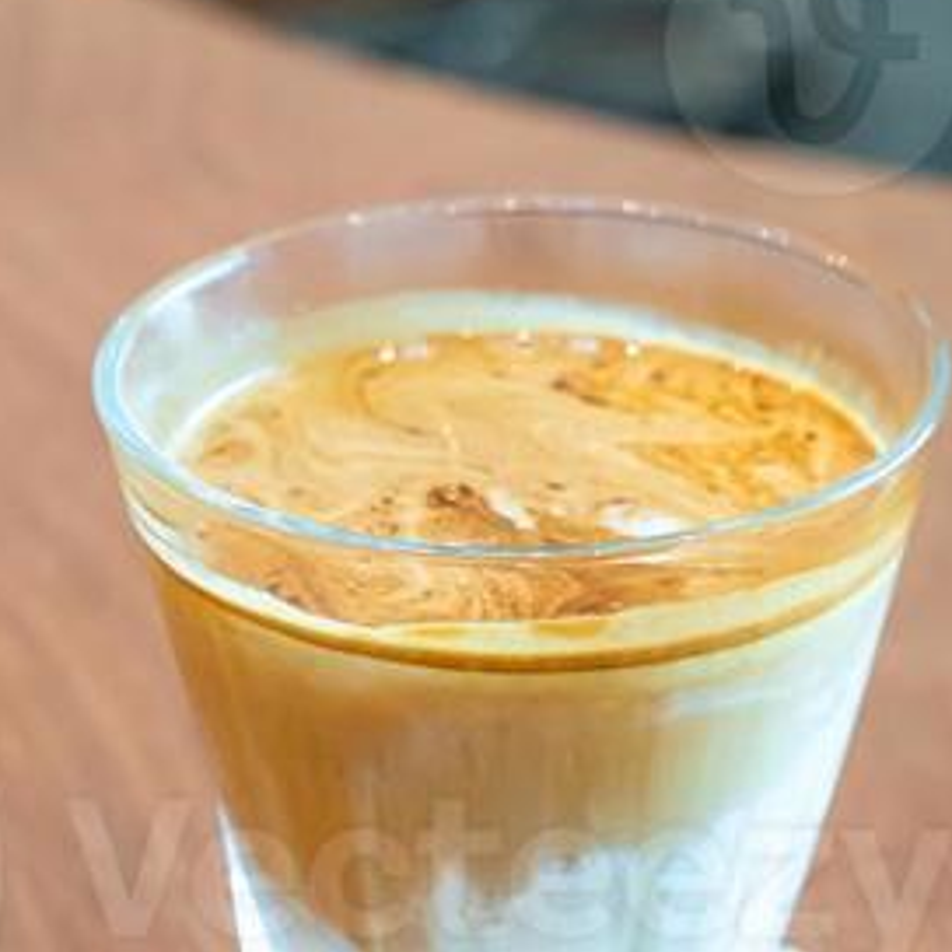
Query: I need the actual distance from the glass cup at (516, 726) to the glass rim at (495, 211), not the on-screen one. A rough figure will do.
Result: The vector from the glass cup at (516, 726) to the glass rim at (495, 211) has a length of 87 millimetres.
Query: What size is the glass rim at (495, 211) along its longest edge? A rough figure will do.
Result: The longest side of the glass rim at (495, 211) is approximately 81 millimetres.
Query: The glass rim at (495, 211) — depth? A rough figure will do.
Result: The glass rim at (495, 211) appears at a camera distance of 743 millimetres.
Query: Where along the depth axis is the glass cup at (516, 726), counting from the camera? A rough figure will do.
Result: From where the picture was taken, the glass cup at (516, 726) is about 669 millimetres away.
